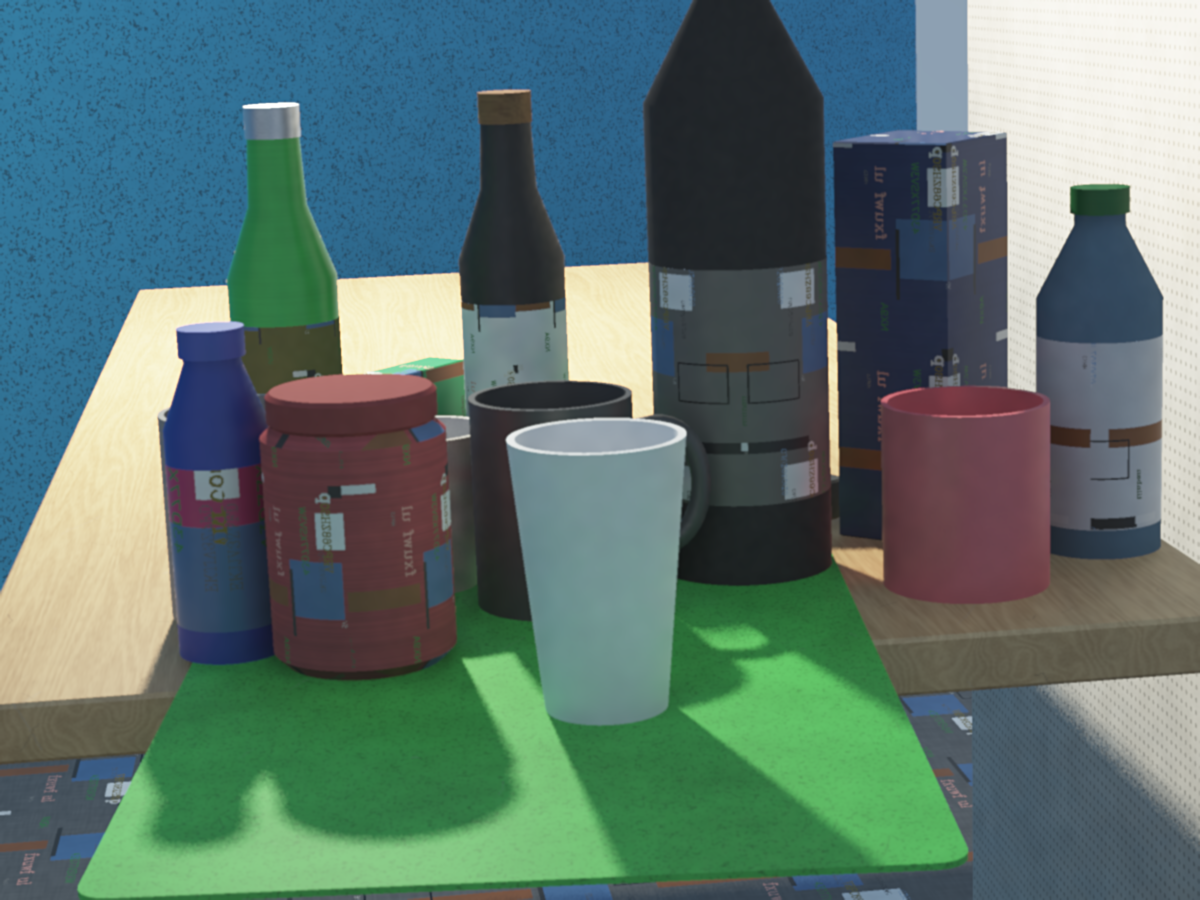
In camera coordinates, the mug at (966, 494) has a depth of 1113mm.
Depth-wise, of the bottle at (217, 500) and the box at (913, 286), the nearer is the bottle.
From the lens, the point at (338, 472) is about 1007mm away.
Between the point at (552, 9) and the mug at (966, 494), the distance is 4047mm.
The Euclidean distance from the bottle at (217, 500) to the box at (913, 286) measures 380mm.
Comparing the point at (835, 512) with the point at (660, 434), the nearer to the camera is the point at (660, 434).
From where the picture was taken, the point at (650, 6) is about 5299mm away.
